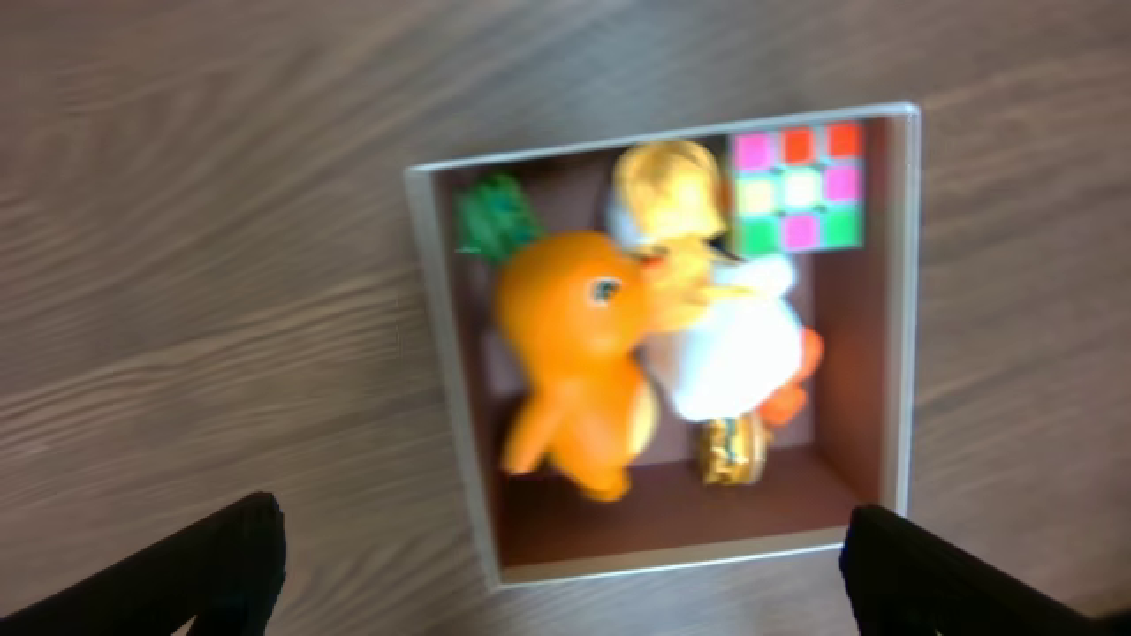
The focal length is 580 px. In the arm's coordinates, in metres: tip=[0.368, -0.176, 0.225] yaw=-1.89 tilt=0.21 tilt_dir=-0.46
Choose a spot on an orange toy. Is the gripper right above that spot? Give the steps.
Orange toy: at (571, 299)
Spot straight below the gripper: (554, 320)
Error right in the picture ≈ 0.007 m
Error up in the picture ≈ 0.009 m
Picture right, in the arm's axes = (cos(yaw), sin(yaw)) = (cos(-1.89), sin(-1.89)) = (-0.314, -0.949)
Picture up, in the arm's axes = (-sin(yaw), cos(yaw)) = (0.949, -0.314)
Move = error right · picture right + error up · picture up = 0.007 · (-0.314, -0.949) + 0.009 · (0.949, -0.314) = (0.006, -0.009) m
New position = tip + move = (0.368, -0.176) + (0.006, -0.009) = (0.374, -0.185) m
Length of the move = √(0.006² + (-0.009)²) = 0.011 m
Lined up (within 0.02 m)? 0.011 < 0.02, so yes
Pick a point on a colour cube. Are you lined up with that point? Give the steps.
Colour cube: at (796, 165)
Spot straight below the gripper: (554, 320)
Error right in the picture ≈ 0.106 m
Error up in the picture ≈ 0.061 m
Picture right, in the arm's axes = (cos(yaw), sin(yaw)) = (cos(-1.89), sin(-1.89)) = (-0.314, -0.949)
Picture up, in the arm's axes = (-sin(yaw), cos(yaw)) = (0.949, -0.314)
Move = error right · picture right + error up · picture up = 0.106 · (-0.314, -0.949) + 0.061 · (0.949, -0.314) = (0.025, -0.120) m
New position = tip + move = (0.368, -0.176) + (0.025, -0.120) = (0.393, -0.296) m
Length of the move = √(0.025² + (-0.120)²) = 0.123 m
Lined up (within 0.02 m)? 0.123 ≥ 0.02, so no
